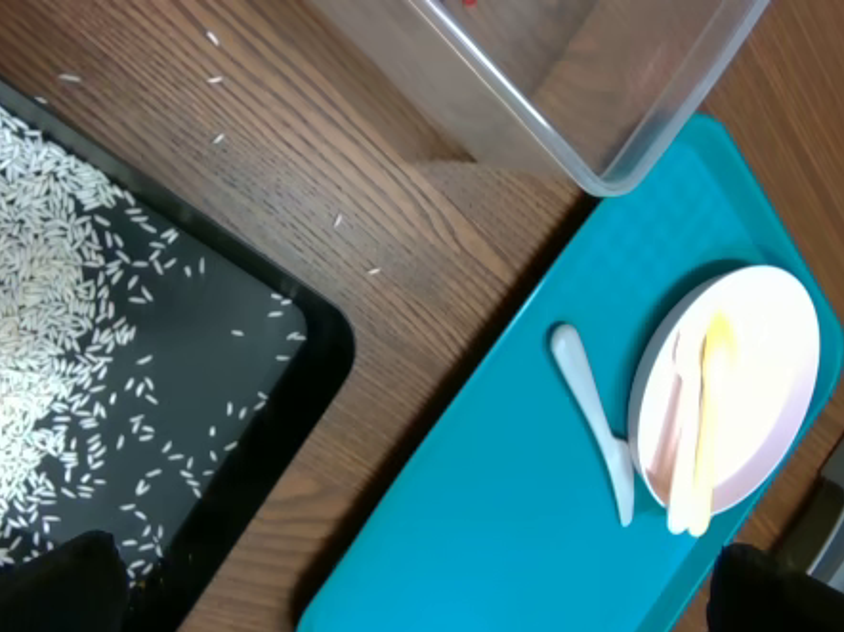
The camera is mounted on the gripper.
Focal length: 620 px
Given the gripper's current pointing direction, how far ahead of the fingertips is the small white bowl at 762,296? About 33.4 cm.
Should you shift left or right to be lined up with the small white bowl at 762,296? Right.
